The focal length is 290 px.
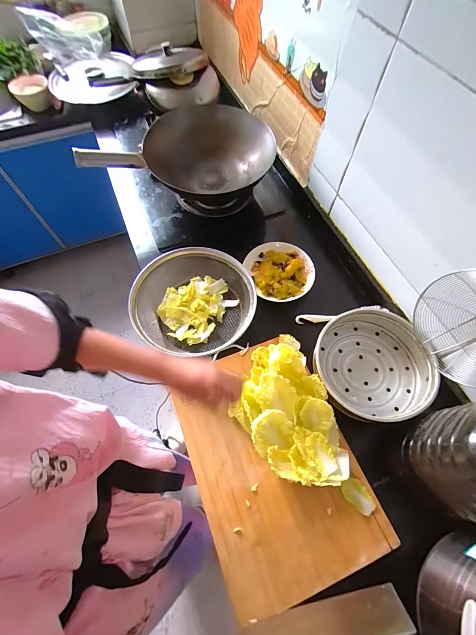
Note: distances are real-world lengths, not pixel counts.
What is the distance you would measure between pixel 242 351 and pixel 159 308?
8.93 inches

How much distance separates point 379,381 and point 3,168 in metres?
1.500

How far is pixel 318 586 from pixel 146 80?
1227mm

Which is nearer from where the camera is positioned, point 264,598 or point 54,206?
point 264,598

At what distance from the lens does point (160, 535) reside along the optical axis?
1.281 feet

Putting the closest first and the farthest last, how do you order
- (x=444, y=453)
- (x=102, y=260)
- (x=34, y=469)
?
(x=34, y=469)
(x=444, y=453)
(x=102, y=260)

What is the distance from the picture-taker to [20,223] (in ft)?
4.248

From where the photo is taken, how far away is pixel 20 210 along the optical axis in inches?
49.38

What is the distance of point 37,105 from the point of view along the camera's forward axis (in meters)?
1.010

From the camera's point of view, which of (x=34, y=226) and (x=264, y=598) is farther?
(x=34, y=226)

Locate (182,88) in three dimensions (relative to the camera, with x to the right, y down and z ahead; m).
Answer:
(-0.161, -0.658, 0.820)

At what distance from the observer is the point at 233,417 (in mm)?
572

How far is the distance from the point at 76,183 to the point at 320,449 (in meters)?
1.388

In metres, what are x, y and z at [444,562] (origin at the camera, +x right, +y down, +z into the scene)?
(0.329, 0.391, 0.456)

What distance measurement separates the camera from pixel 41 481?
222mm

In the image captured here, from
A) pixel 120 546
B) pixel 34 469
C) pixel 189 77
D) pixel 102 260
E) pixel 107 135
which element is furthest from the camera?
pixel 102 260

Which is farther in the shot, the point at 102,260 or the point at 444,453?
the point at 102,260

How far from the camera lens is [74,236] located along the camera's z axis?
4.817ft

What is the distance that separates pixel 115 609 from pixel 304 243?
0.808m

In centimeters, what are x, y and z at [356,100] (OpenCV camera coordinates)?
(22.9, -41.8, 55.0)

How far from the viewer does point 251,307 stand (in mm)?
617

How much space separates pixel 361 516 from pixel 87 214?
1.576 meters

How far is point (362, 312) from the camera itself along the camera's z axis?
2.068ft
